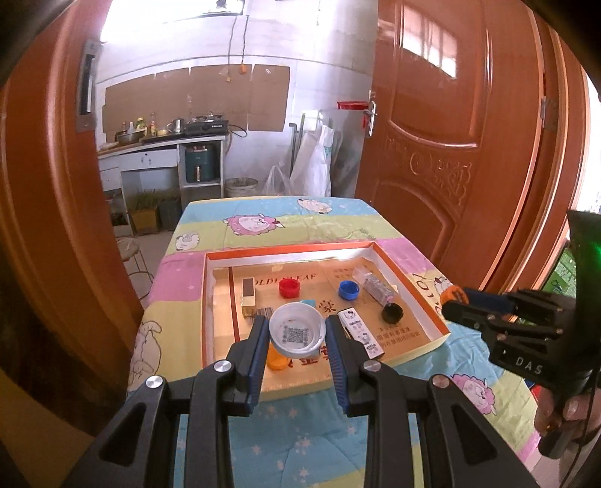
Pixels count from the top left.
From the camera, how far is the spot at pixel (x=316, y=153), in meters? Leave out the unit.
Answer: 1.393
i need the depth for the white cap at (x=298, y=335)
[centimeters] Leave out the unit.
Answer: 11.8
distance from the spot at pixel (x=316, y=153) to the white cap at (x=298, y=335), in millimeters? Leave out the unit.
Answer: 1487
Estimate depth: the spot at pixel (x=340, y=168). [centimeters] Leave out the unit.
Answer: 166.9
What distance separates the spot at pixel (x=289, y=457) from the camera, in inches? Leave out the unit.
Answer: 6.1
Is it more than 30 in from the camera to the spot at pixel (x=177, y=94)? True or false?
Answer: true
